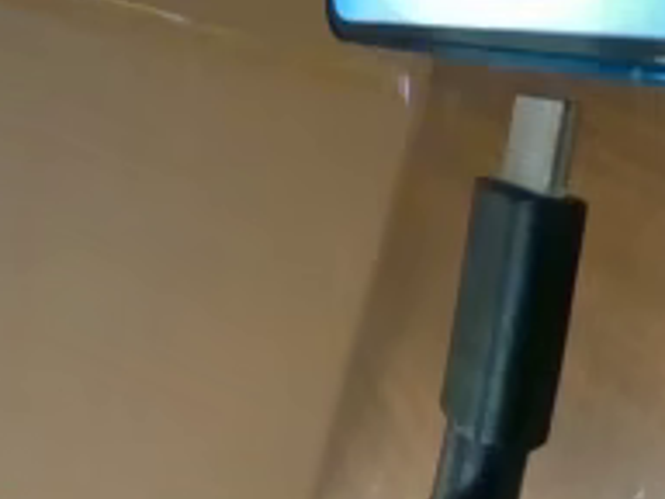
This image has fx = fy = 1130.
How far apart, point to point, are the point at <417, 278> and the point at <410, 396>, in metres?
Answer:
0.093 metres.
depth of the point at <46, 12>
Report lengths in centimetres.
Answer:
85.3 centimetres.
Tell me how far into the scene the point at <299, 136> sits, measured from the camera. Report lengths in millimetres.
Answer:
909 millimetres.
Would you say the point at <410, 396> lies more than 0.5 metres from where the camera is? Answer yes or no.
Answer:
Yes.
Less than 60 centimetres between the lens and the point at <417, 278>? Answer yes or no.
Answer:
No.
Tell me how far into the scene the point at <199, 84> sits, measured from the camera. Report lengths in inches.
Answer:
34.8 inches.
